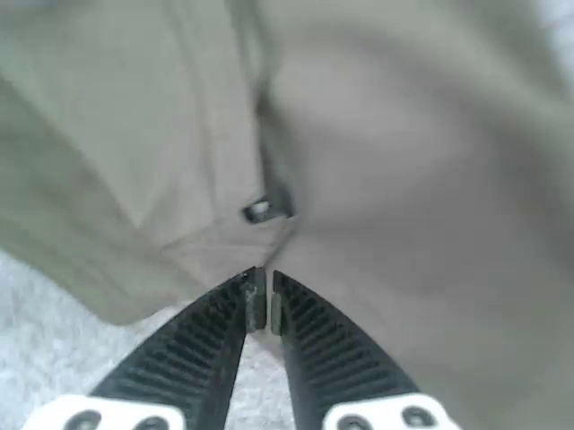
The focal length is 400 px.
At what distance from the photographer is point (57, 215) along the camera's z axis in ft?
0.495

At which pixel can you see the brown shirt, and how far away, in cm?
(404,179), 14.0 cm

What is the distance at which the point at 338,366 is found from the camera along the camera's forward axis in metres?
0.090

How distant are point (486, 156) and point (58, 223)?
0.155 meters

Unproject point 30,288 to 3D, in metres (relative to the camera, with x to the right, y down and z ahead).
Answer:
(-0.115, 0.032, 0.176)

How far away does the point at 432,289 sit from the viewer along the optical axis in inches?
6.14

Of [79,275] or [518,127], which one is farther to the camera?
[79,275]

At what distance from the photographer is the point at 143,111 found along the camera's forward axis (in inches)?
5.19

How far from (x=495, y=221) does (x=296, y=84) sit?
0.085 meters

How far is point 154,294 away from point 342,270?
2.92 inches

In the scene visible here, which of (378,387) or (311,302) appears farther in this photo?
(311,302)

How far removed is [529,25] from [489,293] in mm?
93

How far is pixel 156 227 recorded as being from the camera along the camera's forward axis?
0.147m

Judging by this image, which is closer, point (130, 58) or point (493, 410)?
point (130, 58)

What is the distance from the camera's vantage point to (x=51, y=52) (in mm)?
125

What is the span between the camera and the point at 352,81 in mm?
128

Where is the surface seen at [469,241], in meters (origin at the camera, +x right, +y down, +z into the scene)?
(0.063, 0.009, 0.147)

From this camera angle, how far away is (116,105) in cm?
13.1
